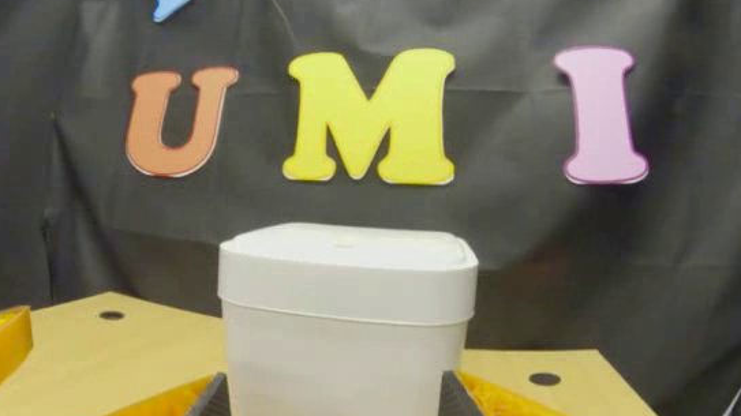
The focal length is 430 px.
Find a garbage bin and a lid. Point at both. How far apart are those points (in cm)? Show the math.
Garbage bin: at (344, 366), depth ≈ 29.8 cm
Lid: at (348, 258), depth ≈ 30.6 cm
Offset in the image plane ≈ 9.3 cm
Depth offset = 30.6 − 29.8 = 0.8 cm
Total distance = √(offset in the image plane² + depth offset²) = √(9.3² + 0.8²) = 9.3 cm
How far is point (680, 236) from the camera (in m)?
0.64
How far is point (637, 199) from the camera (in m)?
0.67
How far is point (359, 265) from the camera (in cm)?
29.5
